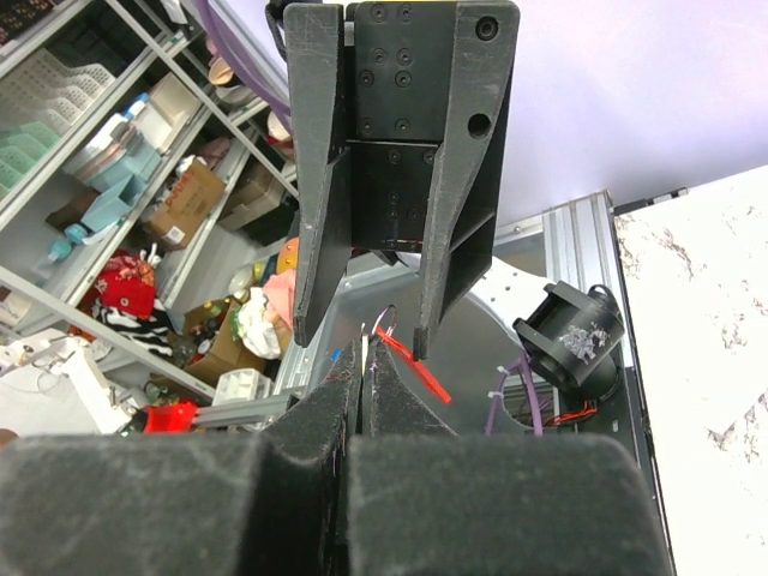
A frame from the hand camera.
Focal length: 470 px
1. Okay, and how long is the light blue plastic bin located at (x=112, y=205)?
28.4 centimeters.
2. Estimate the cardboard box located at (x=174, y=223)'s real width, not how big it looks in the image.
18.7 centimeters.
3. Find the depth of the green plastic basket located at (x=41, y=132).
175.7 centimeters.
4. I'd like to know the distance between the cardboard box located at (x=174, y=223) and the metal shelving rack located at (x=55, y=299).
59.7 centimeters.
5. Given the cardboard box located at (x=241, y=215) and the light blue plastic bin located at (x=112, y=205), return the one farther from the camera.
The cardboard box.
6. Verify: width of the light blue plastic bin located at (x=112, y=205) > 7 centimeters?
Yes.
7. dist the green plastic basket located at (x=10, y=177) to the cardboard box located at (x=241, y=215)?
117.6 centimeters.
